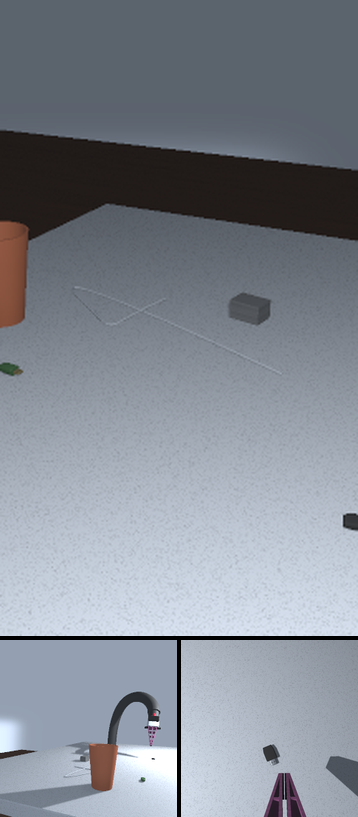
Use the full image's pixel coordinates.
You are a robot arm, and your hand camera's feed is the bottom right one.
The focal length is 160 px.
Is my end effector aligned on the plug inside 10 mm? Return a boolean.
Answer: False
